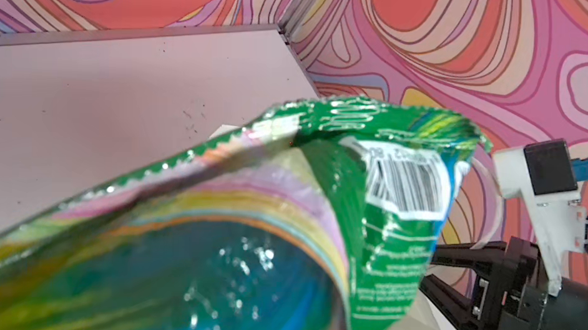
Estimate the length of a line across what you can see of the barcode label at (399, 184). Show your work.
Real size ≈ 1.5 cm
Edge pixels: (397, 214), (402, 147)
Size in the image = √((402 - 397)² + (214 - 147)²) = 67 px
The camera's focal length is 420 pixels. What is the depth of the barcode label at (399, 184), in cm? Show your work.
Depth = focal length × real size / size in the image = 420 × 1.5 / 67 = 9.4 cm
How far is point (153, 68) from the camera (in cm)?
69.1
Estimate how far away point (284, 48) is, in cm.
90.0
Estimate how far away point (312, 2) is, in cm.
92.1
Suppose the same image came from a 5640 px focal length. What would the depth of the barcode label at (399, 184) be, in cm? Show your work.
Depth = focal length × real size / size in the image = 5640 × 1.5 / 67 = 126.3 cm
